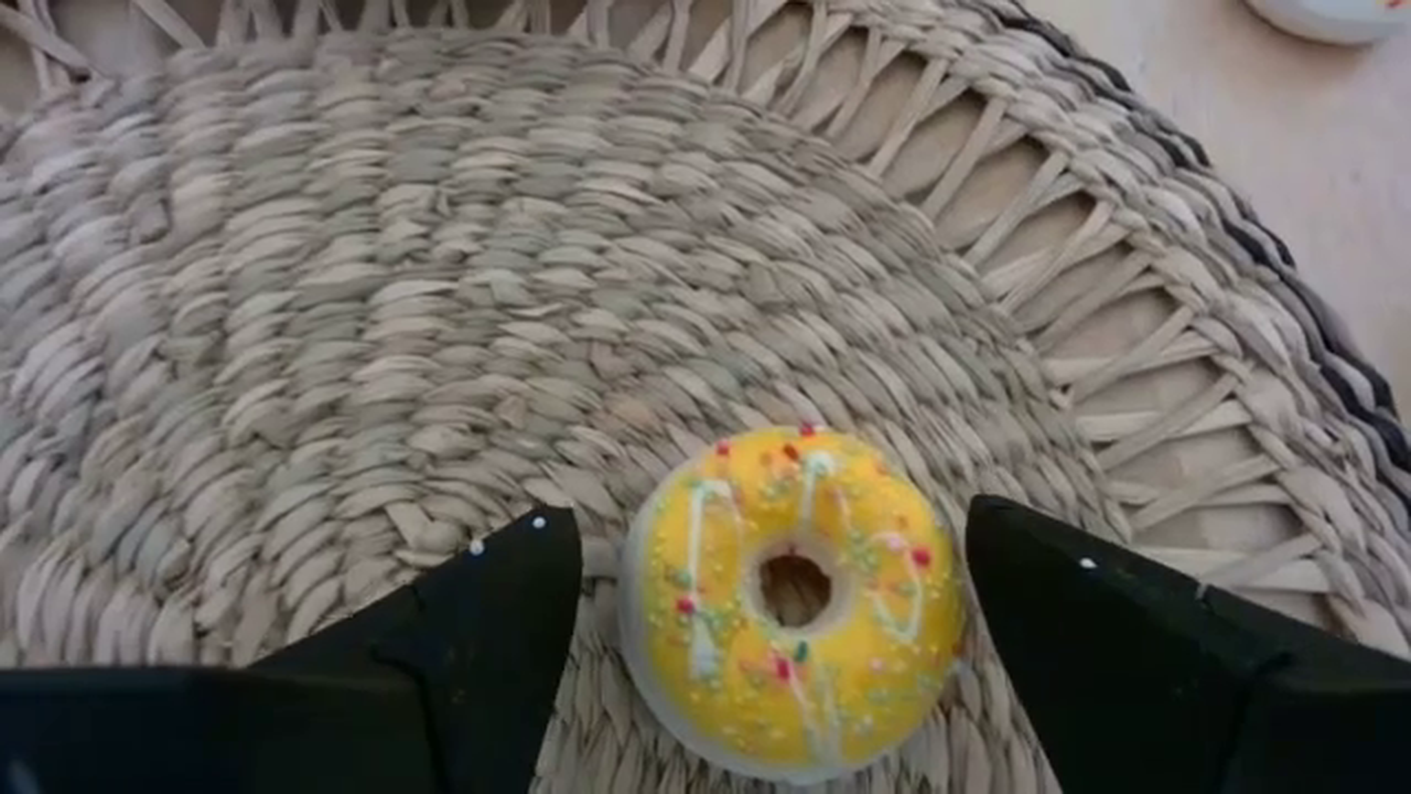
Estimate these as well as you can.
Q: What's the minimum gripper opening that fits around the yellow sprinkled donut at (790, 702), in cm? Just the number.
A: 4.5
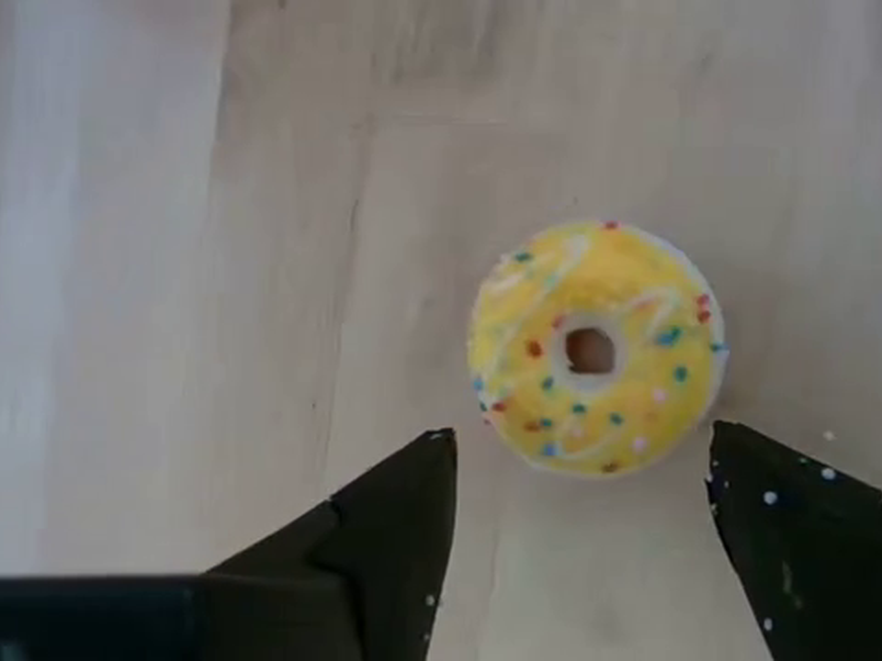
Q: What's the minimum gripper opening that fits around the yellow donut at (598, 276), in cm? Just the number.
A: 4.7
